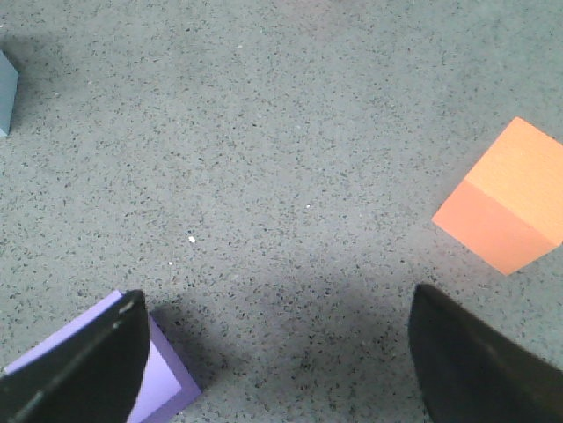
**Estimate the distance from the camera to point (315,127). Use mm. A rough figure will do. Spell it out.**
Three hundred thirty-six millimetres.

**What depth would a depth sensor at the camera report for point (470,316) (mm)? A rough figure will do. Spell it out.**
Eighty-eight millimetres.

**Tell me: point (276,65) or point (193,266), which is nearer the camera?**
Point (193,266).

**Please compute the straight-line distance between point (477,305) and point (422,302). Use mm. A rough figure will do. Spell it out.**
Two hundred seven millimetres.

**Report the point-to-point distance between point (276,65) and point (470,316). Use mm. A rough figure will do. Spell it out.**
Three hundred seven millimetres.

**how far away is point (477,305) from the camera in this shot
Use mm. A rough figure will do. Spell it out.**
Two hundred eighty millimetres.

